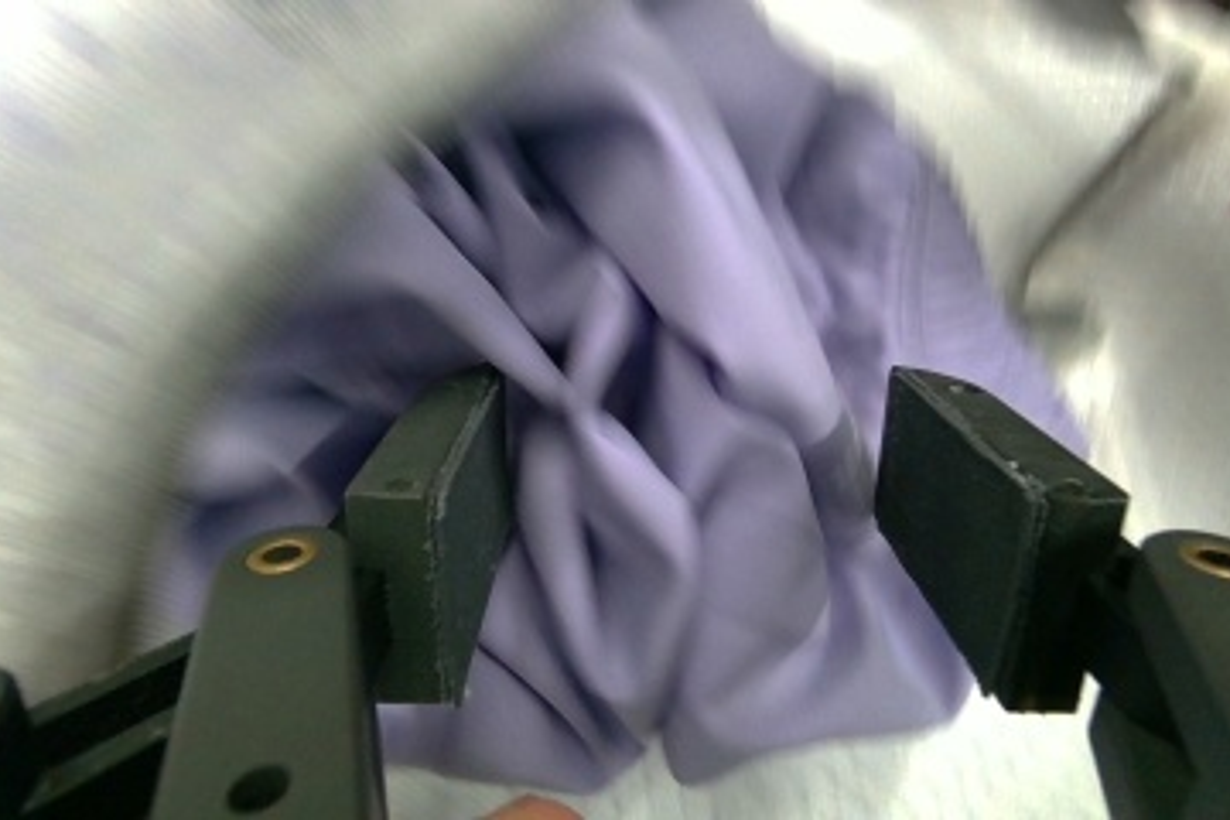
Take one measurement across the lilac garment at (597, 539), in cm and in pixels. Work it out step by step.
Real span ≈ 12.6 cm
Edges: (445, 771), (878, 111)
Span in the image = sqrt((878 - 445)^2 + (771 - 111)^2) = 789 px
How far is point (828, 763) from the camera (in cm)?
11.0
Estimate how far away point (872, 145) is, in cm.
12.8
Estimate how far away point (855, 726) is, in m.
0.11
